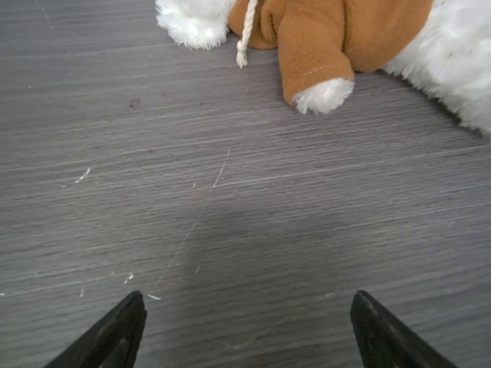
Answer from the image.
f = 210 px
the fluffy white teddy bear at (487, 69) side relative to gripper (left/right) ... right
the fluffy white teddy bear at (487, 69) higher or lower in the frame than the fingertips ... higher
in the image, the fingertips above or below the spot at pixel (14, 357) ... above
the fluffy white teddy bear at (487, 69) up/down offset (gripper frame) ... 8.6 cm up
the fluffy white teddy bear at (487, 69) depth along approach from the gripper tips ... 7.8 cm
